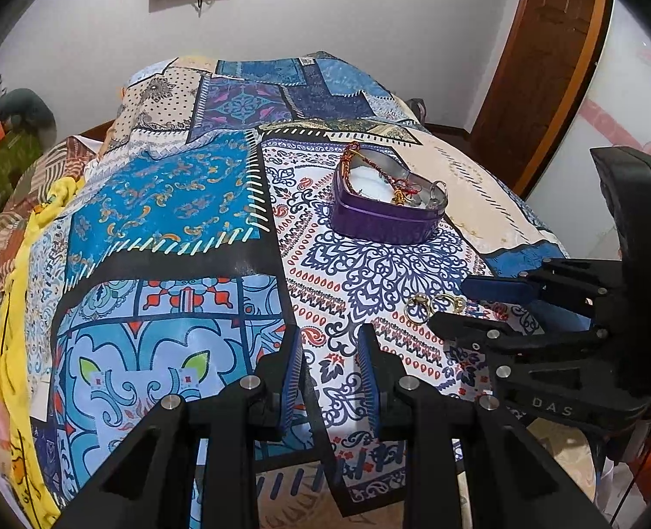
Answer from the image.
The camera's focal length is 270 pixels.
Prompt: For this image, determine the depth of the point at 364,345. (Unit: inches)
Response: That's 4.2 in.

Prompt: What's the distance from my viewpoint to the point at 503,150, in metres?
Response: 1.502 m, roughly.

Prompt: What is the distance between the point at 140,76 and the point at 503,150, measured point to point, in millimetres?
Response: 2098 mm or so.

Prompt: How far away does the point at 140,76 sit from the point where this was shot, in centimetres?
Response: Its depth is about 40.2 cm.

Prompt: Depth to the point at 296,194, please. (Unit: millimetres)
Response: 227 mm, roughly.

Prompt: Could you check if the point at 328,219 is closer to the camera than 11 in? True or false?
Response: true

